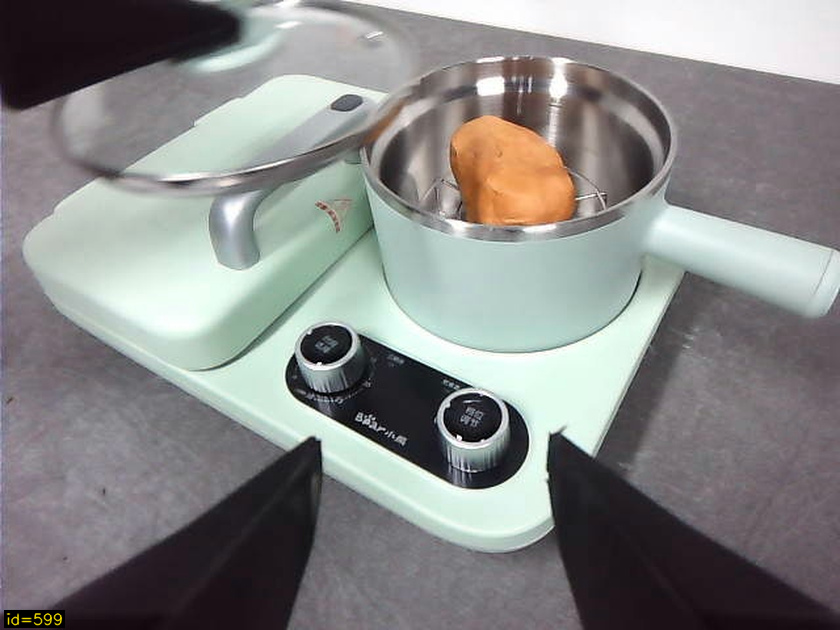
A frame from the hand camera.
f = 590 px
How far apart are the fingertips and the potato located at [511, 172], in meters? ~0.195 m
